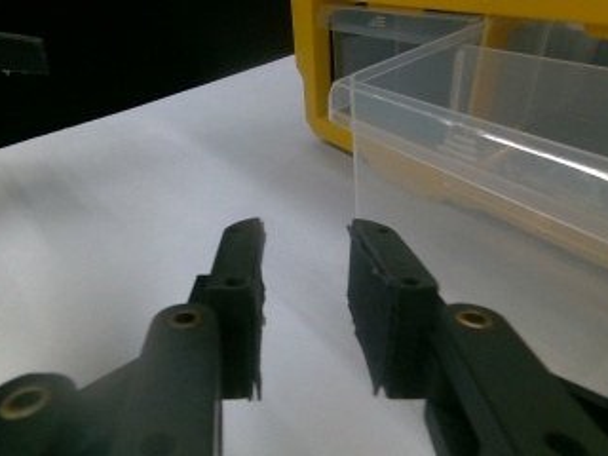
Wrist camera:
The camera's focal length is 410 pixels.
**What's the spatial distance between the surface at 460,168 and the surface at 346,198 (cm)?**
15.2 centimetres

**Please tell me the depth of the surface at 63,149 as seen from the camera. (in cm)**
37.5 centimetres

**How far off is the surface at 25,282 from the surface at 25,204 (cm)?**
10.0 centimetres

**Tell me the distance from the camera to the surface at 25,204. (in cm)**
30.1 centimetres

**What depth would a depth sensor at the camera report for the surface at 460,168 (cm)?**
12.5 centimetres

